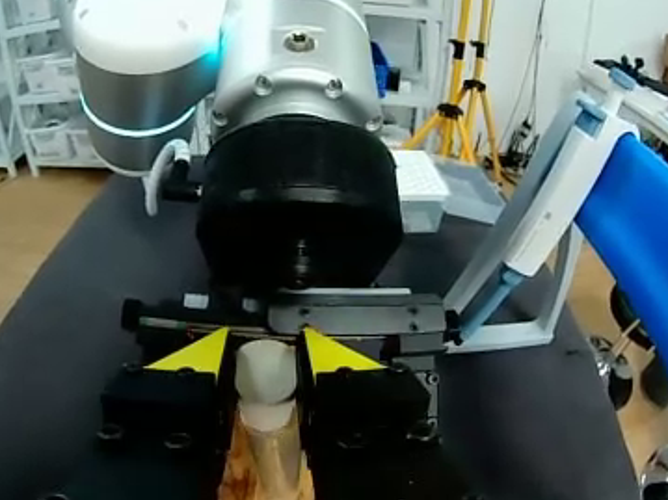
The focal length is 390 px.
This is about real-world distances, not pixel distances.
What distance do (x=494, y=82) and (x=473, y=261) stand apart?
2.284 metres

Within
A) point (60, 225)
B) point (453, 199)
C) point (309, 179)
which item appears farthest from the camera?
point (60, 225)

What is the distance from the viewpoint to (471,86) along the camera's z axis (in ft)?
5.739

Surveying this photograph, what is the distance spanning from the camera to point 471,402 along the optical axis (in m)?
0.347

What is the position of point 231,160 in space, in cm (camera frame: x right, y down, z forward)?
(-3.0, -2.6, 11.0)

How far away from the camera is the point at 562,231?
22.7 centimetres

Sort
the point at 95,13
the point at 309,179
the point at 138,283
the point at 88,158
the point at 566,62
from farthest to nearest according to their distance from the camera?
the point at 566,62 → the point at 88,158 → the point at 138,283 → the point at 95,13 → the point at 309,179

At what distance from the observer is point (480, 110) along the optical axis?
224.4 centimetres

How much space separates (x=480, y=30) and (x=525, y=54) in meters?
0.643

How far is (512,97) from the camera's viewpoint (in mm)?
2221

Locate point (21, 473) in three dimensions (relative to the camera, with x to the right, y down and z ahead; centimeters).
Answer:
(-25.6, 21.6, 22.2)

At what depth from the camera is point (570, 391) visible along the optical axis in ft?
1.148

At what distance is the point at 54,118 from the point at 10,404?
2.252 meters

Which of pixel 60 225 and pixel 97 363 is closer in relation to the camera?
pixel 97 363

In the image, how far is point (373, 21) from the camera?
1.919 meters

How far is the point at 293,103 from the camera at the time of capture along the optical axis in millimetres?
173

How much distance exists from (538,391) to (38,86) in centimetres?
245.2

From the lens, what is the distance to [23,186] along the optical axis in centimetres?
181.6

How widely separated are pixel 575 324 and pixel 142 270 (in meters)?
0.545

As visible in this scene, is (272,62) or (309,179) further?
(272,62)

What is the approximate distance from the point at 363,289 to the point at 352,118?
8.5 cm

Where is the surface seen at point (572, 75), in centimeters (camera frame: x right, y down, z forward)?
(168.6, -108.1, 212.8)

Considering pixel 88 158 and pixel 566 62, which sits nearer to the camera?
pixel 88 158
